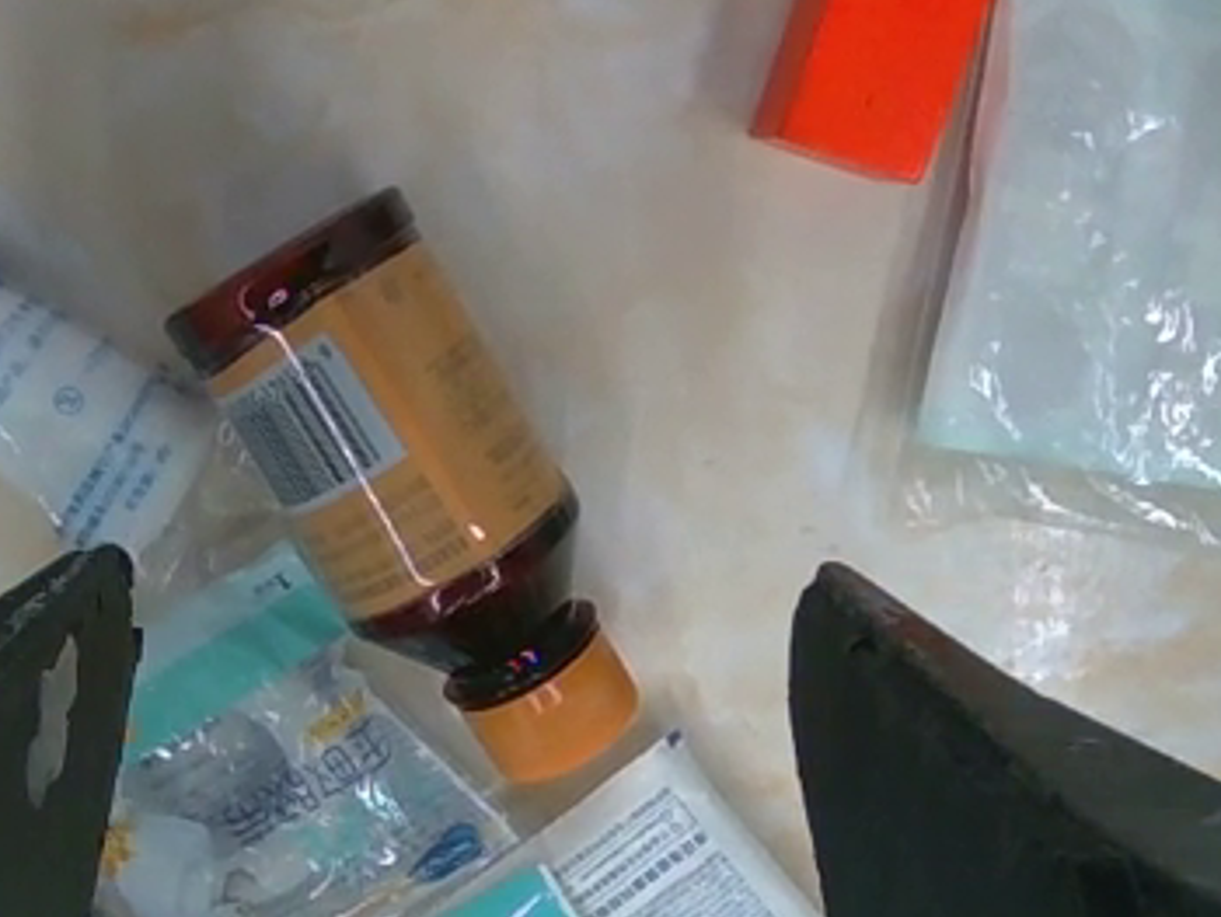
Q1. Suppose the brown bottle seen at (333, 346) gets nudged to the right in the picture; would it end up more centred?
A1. yes

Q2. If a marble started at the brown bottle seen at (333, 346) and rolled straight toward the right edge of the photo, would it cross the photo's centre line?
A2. yes

